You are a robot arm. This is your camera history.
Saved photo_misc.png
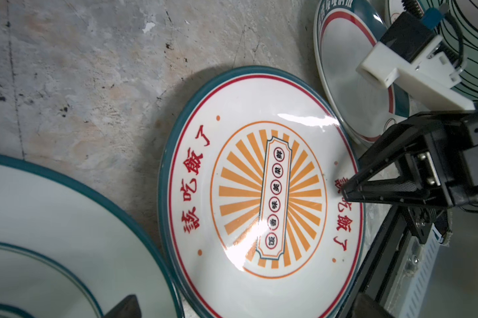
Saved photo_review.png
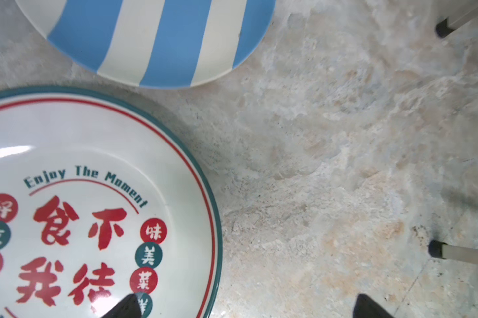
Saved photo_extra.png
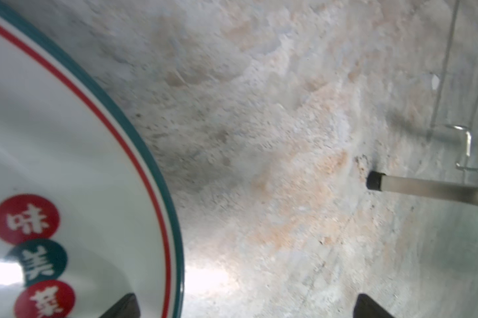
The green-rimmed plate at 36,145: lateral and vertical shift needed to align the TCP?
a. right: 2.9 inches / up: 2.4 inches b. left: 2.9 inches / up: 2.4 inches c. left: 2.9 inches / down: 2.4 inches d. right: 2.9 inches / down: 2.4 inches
b.

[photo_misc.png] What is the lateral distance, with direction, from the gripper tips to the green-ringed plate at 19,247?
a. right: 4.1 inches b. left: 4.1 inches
b.

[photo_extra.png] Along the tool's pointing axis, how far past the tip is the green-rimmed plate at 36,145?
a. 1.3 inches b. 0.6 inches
b.

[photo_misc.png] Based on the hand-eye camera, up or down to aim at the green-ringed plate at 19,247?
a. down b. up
b.

